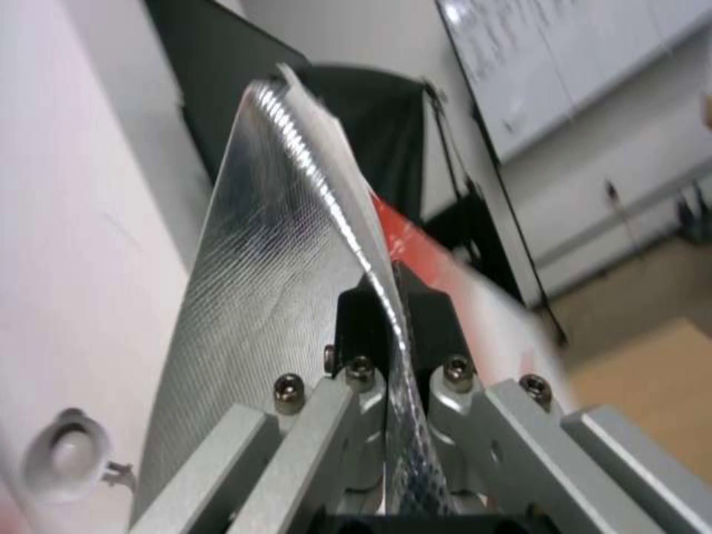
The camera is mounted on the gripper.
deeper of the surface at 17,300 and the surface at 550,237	the surface at 550,237
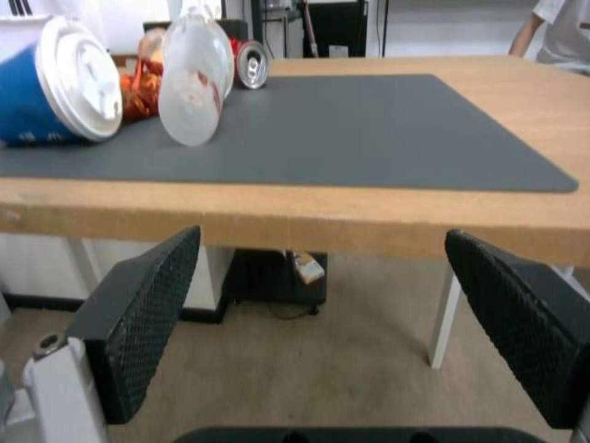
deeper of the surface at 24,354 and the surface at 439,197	the surface at 24,354
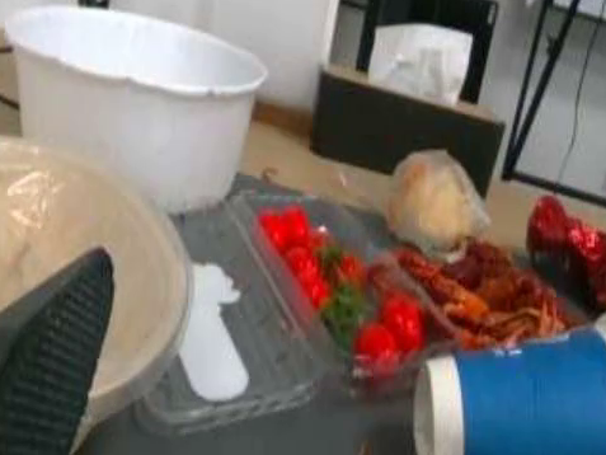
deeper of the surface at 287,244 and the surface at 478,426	the surface at 287,244
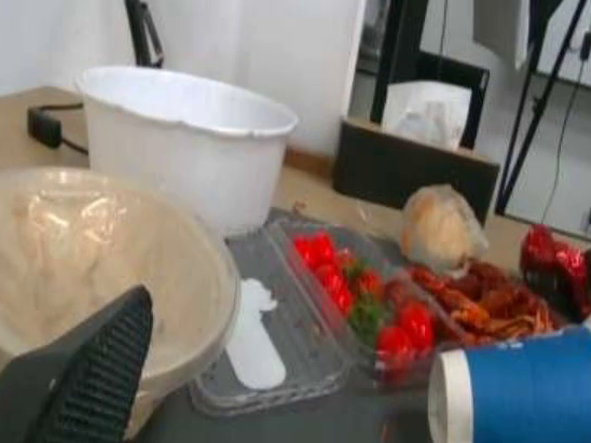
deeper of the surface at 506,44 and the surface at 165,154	the surface at 506,44
